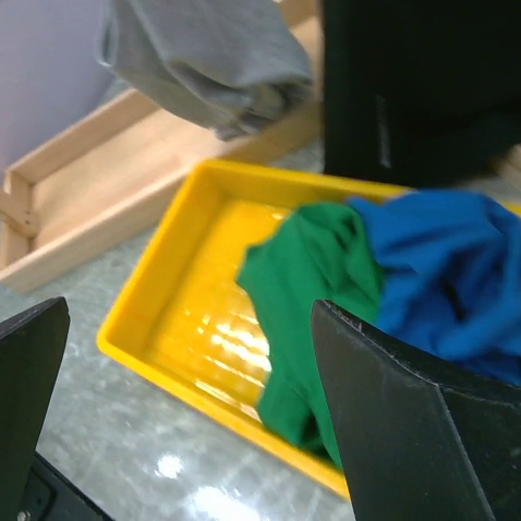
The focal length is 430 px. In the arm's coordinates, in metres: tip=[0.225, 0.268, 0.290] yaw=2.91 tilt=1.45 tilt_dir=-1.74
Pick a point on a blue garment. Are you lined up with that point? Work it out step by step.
Blue garment: pixel (459, 259)
Where the gripper would land if lowered straight down: (355, 434)
Offset right in the image ≈ 0.106 m
Offset up in the image ≈ 0.093 m
Image right, in the arm's axes = (cos(yaw), sin(yaw)) = (cos(2.91), sin(2.91)) = (-0.973, 0.230)
Image up, in the arm's axes = (-sin(yaw), cos(yaw)) = (-0.230, -0.973)
Move = offset right * image right + offset up * image up = 0.106 * (-0.973, 0.230) + 0.093 * (-0.230, -0.973) = (-0.125, -0.066) m
New position = tip + move = (0.225, 0.268) + (-0.125, -0.066) = (0.100, 0.202) m
Distance to move = sqrt((-0.125)^2 + (-0.066)^2) = 0.141 m
Lined up (within 0.02 m)? 0.141 >= 0.02, so no
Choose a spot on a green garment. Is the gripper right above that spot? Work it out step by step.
Green garment: pixel (318, 258)
Where the gripper would land if lowered straight down: (355, 434)
Offset right in the image ≈ 0.010 m (as if seen from straight overhead; perspective puts the point's pixel left of the landing spot)
Offset up in the image ≈ 0.124 m
Image right, in the arm's axes = (cos(yaw), sin(yaw)) = (cos(2.91), sin(2.91)) = (-0.973, 0.230)
Image up, in the arm's axes = (-sin(yaw), cos(yaw)) = (-0.230, -0.973)
Move = offset right * image right + offset up * image up = 0.010 * (-0.973, 0.230) + 0.124 * (-0.230, -0.973) = (-0.038, -0.118) m
New position = tip + move = (0.225, 0.268) + (-0.038, -0.118) = (0.187, 0.150) m
Distance to move = sqrt((-0.038)^2 + (-0.118)^2) = 0.124 m
Lined up (within 0.02 m)? 0.124 >= 0.02, so no
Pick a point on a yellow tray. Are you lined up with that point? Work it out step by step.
Yellow tray: pixel (180, 325)
Where the gripper would land if lowered straight down: (355, 434)
Offset right in the image ≈ -0.168 m
Offset up in the image ≈ 0.128 m
Image right, in the arm's axes = (cos(yaw), sin(yaw)) = (cos(2.91), sin(2.91)) = (-0.973, 0.230)
Image up, in the arm's axes = (-sin(yaw), cos(yaw)) = (-0.230, -0.973)
Move = offset right * image right + offset up * image up = -0.168 * (-0.973, 0.230) + 0.128 * (-0.230, -0.973) = (0.134, -0.163) m
New position = tip + move = (0.225, 0.268) + (0.134, -0.163) = (0.359, 0.105) m
Distance to move = sqrt(0.134^2 + (-0.163)^2) = 0.211 m
Lined up (within 0.02 m)? 0.211 >= 0.02, so no
